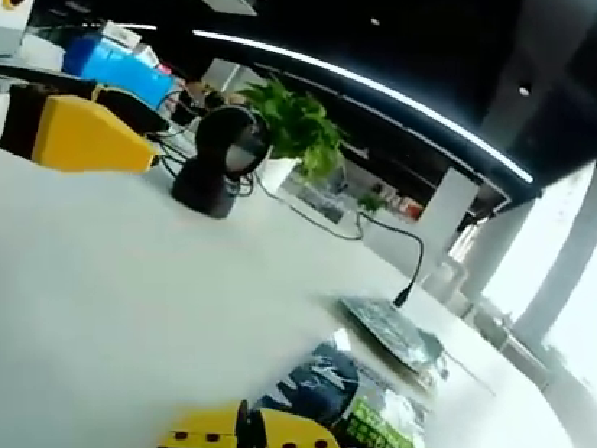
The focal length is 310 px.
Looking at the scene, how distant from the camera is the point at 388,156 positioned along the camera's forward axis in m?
5.63

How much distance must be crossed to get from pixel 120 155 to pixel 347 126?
19.299ft

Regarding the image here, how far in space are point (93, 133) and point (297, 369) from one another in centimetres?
15.4

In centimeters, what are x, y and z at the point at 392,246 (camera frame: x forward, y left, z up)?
(112.2, -35.7, -7.9)

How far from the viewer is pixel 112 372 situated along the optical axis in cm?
9.5

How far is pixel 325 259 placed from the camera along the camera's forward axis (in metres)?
0.50

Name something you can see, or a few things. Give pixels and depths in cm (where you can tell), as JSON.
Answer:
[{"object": "white worktop", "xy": [44, 320], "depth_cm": 9.1}, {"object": "blue box", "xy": [119, 67], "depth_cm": 44.4}, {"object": "black domed scanner", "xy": [217, 168], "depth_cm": 33.9}, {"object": "sheet goods", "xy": [383, 435]}, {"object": "leafy plant", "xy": [297, 125], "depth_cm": 78.3}]

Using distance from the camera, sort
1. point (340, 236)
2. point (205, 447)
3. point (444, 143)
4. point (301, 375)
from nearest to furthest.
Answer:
1. point (205, 447)
2. point (301, 375)
3. point (340, 236)
4. point (444, 143)

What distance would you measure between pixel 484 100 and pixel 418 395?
11.238 feet

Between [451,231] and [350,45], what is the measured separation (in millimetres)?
3498

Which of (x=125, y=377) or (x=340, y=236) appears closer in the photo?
(x=125, y=377)

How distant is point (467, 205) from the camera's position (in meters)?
4.91

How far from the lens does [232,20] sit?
399.4cm

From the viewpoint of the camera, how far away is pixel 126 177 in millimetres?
314

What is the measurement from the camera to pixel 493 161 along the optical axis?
12.499 feet

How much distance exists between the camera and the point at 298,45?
156.18 inches

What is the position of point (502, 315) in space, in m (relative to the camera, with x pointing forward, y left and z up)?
(2.317, -1.940, -0.784)
